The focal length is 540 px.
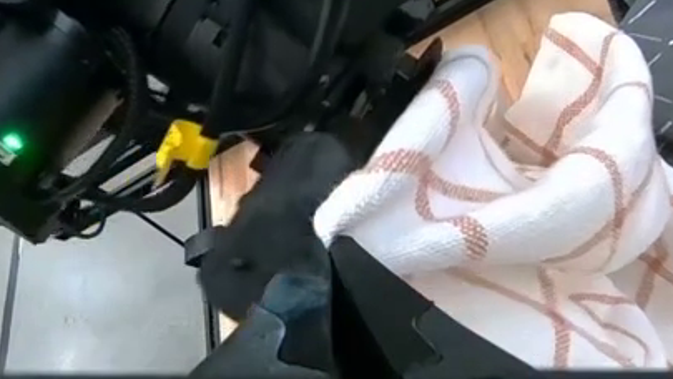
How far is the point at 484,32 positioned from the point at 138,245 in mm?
1540

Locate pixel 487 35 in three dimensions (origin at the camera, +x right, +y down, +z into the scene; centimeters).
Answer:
(11.9, -12.4, 44.6)

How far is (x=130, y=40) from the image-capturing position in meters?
0.180

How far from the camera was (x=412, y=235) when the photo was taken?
0.147 m

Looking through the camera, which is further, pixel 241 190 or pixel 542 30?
pixel 241 190

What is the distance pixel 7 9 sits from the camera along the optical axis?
0.158m

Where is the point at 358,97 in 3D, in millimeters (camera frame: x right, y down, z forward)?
(6, -30, 177)

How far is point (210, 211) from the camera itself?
0.569 meters

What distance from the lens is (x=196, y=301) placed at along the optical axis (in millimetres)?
1513

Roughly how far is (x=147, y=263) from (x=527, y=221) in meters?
1.681

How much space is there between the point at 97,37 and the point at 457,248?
13.6 centimetres

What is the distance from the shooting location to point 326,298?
78mm

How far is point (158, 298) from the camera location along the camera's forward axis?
1.604m

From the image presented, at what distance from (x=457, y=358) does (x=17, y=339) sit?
2368 mm

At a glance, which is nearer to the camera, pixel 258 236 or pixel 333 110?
pixel 258 236

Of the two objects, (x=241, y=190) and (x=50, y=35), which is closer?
(x=50, y=35)

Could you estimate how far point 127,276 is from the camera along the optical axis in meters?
1.726

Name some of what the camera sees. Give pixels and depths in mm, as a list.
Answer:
- towel (409, 231): 147 mm
